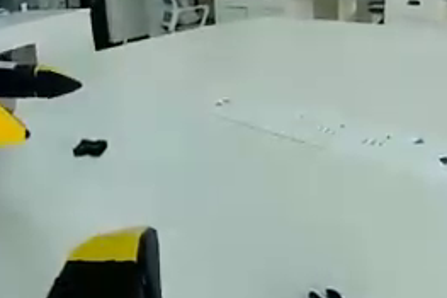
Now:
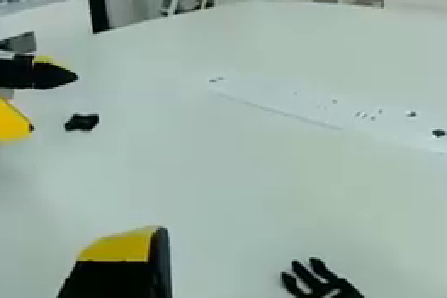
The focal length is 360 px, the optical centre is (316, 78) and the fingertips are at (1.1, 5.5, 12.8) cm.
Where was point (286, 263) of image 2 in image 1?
[303, 294]
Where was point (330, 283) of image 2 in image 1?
out of view
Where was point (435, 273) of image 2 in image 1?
out of view
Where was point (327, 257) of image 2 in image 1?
[340, 289]
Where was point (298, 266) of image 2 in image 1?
[315, 297]
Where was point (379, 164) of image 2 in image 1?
[388, 192]
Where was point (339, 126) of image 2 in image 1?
[346, 153]
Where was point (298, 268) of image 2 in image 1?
out of view
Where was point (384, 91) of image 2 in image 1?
[391, 115]
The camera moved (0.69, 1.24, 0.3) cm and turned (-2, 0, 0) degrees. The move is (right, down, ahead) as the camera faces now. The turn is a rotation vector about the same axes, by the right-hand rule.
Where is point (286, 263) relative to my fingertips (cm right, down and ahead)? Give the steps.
In image 1: (303, 294)
Lens distortion: noticeable, but triangulation still works here
Corrected for the turn = (303, 294) rotated by (2, 0, 0) degrees = (303, 277)
Disparity in x = 303 − 286 = 17 px
Pixels from centre = 303 − 316 = -13 px
Depth = (focal length × move right − pixels from centre × move ahead) ÷ disparity = (360 × 0.69 − (-13) × 0.3) ÷ 17 = (248.4 − (-3.9)) ÷ 17 = 252.3 ÷ 17 = 14.8 cm
Right of the camera ≈ -1.3 cm
Down from the camera ≈ 8.4 cm
From the fingertips = (right, down, depth) − fingertips = (-1.3, 8.4, 14.8) − (1.1, 5.5, 12.8) = (-2.4, 2.9, 2.0) cm
Would the fingertips close on that exact spot? no
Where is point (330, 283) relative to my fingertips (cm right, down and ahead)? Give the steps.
In image 1: out of view, so can't triangulate
Depth ≈ 13.3 cm
Right of the camera ≈ 0.6 cm
Down from the camera ≈ 8.6 cm
From the fingertips = (right, down, depth) − fingertips = (0.6, 8.6, 13.3) − (1.1, 5.5, 12.8) = (-0.5, 3.1, 0.5) cm
Would the fingertips close on that exact spot? no
